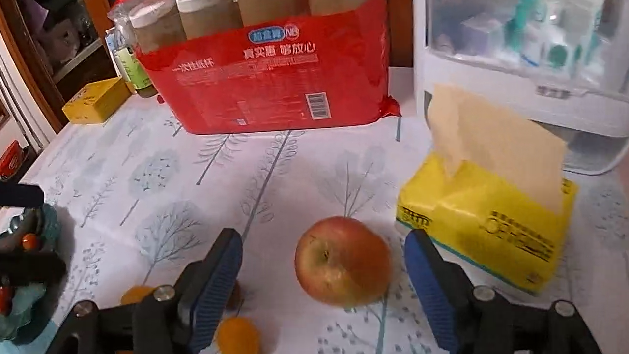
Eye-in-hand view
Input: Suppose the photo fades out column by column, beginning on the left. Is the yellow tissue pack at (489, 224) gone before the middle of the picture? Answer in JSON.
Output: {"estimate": "no"}
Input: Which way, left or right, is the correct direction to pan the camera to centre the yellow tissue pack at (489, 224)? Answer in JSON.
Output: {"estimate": "right"}
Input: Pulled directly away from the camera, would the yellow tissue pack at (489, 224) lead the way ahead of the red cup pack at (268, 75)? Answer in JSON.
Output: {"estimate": "no"}
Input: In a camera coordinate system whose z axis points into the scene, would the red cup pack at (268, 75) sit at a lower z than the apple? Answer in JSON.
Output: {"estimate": "no"}
